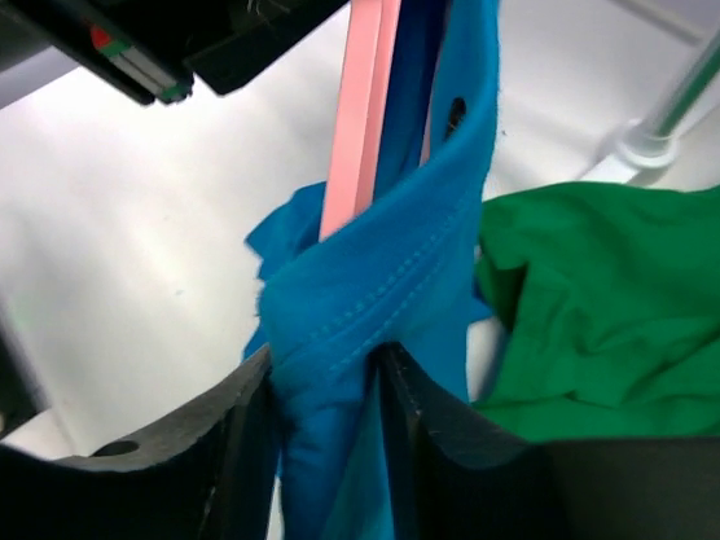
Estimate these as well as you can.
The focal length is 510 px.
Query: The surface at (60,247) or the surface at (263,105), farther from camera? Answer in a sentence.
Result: I'd go with the surface at (263,105).
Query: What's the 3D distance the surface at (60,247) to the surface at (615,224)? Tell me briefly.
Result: Best guess: 0.492 m.
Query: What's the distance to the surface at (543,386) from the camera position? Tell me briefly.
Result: 0.354 m.
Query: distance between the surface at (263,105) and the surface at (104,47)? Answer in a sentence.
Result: It comes to 0.436 m.
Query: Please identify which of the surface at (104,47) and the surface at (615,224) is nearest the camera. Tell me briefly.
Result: The surface at (104,47), by the look of it.
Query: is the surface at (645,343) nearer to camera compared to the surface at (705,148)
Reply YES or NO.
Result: YES
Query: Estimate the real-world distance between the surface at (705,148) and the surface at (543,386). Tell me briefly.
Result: Best guess: 0.298 m.
